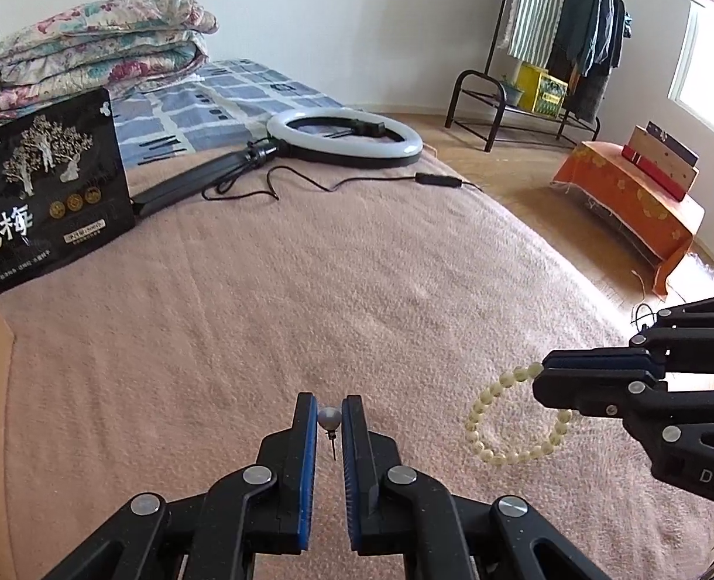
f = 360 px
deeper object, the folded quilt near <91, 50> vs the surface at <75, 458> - the folded quilt near <91, 50>
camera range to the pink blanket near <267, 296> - 280 millimeters
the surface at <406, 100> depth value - 1863 millimeters
